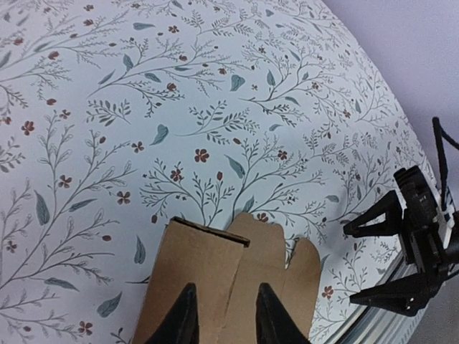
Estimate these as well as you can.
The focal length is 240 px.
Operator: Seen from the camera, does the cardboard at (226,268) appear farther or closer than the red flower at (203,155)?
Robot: Closer
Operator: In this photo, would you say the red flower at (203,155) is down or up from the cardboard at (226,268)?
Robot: Up
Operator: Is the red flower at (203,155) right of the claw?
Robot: No
